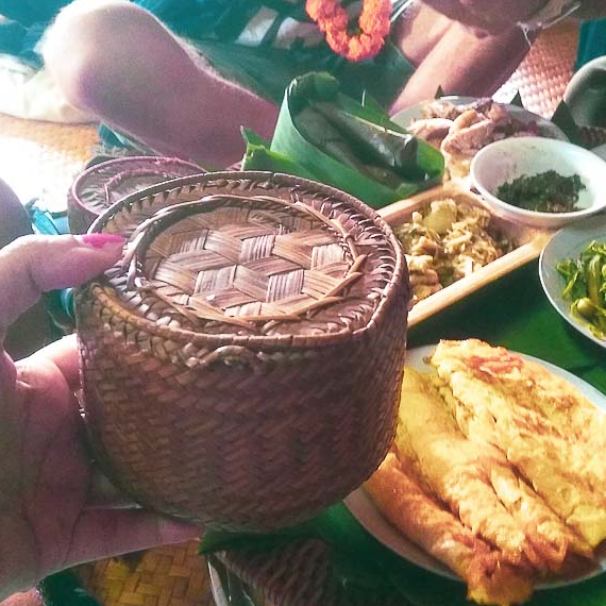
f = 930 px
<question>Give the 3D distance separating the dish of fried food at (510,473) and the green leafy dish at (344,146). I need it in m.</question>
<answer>Just about 0.367 metres.</answer>
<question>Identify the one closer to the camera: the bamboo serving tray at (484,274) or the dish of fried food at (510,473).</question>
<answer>The dish of fried food is in front.</answer>
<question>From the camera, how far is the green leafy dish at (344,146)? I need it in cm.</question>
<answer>Roughly 82.3 centimetres from the viewpoint.</answer>
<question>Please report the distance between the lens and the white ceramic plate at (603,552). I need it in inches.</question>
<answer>21.4 inches.</answer>
